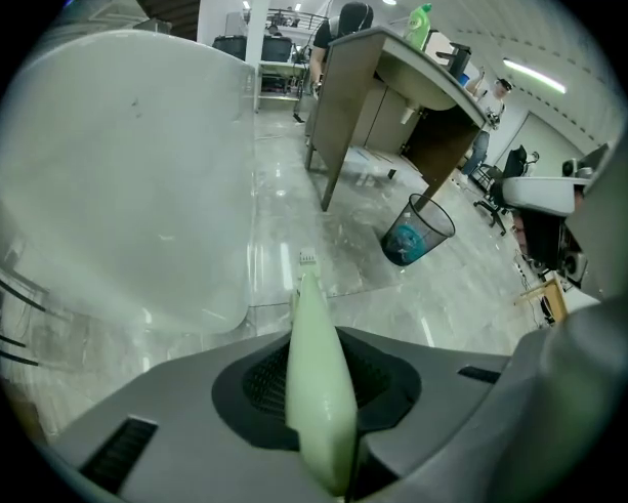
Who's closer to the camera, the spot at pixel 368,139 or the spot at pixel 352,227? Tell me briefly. The spot at pixel 352,227 sits closer.
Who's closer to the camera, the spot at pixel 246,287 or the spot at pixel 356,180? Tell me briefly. The spot at pixel 246,287 sits closer.
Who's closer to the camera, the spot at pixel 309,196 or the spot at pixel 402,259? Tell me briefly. The spot at pixel 402,259 sits closer.
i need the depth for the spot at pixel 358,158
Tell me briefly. It's 0.751 metres away.
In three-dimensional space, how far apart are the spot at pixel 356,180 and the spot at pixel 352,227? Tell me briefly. ~0.478 metres
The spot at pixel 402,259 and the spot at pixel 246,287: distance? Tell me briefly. Close to 0.648 metres.
